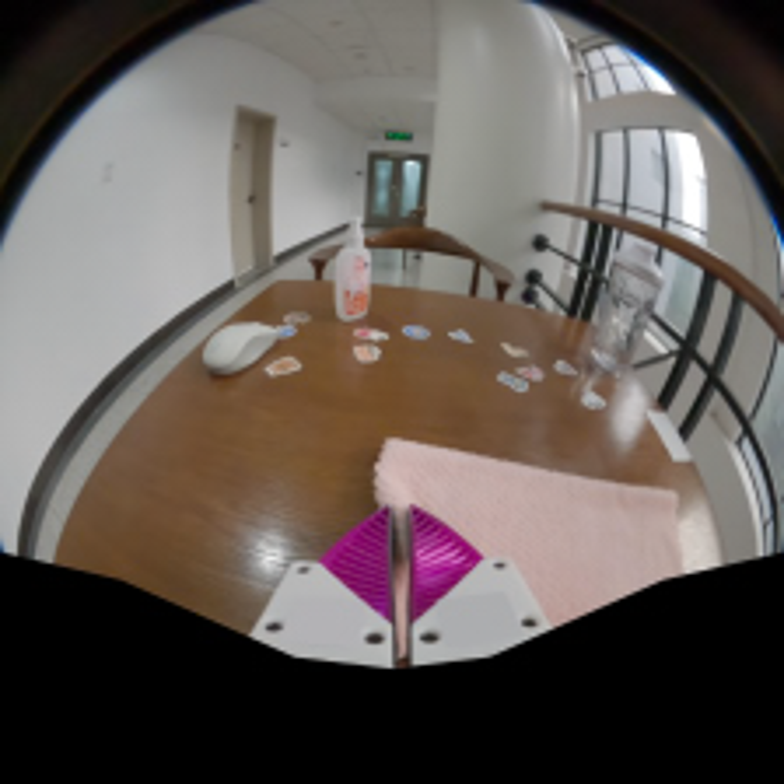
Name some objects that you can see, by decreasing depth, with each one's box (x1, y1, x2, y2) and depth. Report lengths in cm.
- wooden chair: [308, 228, 514, 301]; 107.4 cm
- clear plastic bottle: [336, 217, 371, 322]; 38.7 cm
- small colorful sticker: [354, 343, 382, 364]; 36.6 cm
- small colorful sticker: [518, 364, 546, 382]; 36.5 cm
- small colorful sticker: [497, 371, 528, 392]; 34.8 cm
- small colorful sticker: [266, 357, 301, 378]; 33.7 cm
- small colorful sticker: [581, 392, 606, 410]; 32.7 cm
- clear plastic bottle: [592, 245, 665, 374]; 31.0 cm
- white computer mouse: [203, 322, 276, 374]; 30.5 cm
- pink cloth: [374, 438, 682, 626]; 16.5 cm

